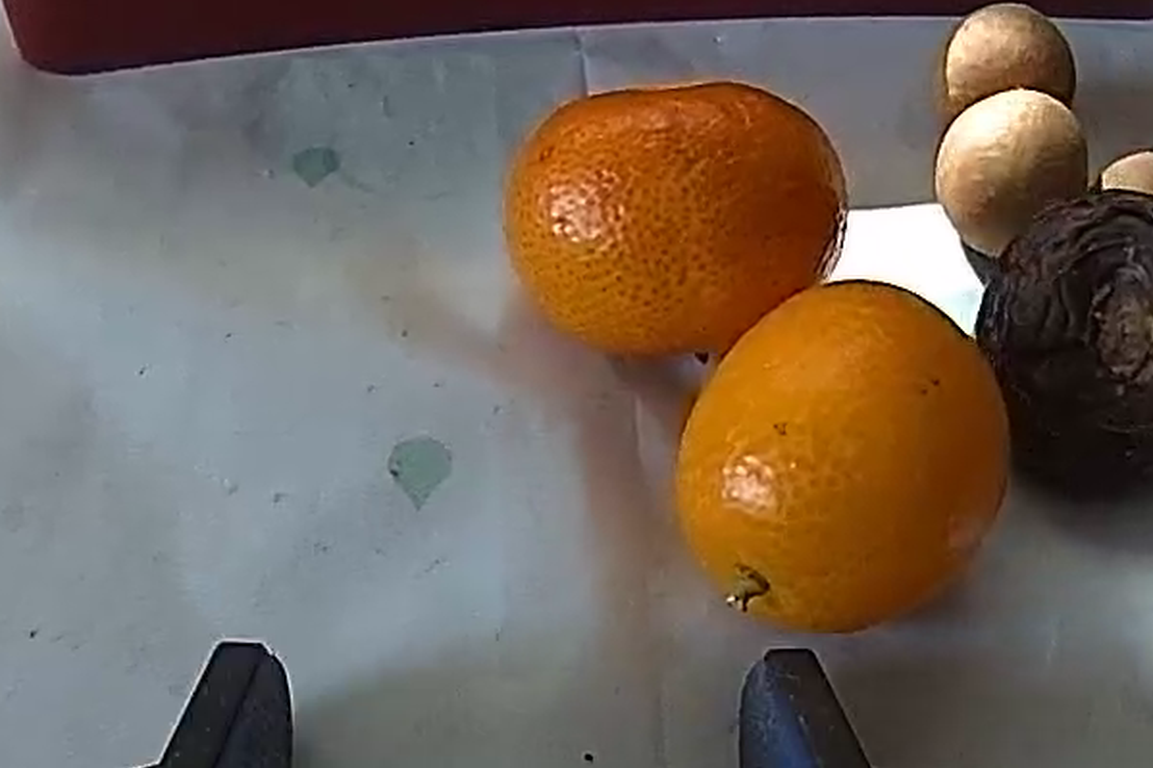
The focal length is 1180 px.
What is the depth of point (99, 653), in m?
0.13
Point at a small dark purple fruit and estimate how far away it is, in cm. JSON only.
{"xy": [1117, 335], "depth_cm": 13.3}
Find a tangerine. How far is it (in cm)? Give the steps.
Location: (657, 214)
Endpoints: (504, 225), (843, 213)
Size in pixels = √((843 − 504)² + (225 − 213)²) = 339 px
Real size ≈ 4.1 cm
Depth = focal length × real size / size in pixels = 1180 × 4.1 / 339 = 14.3 cm
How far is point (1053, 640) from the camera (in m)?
0.13
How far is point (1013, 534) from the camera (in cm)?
14.0
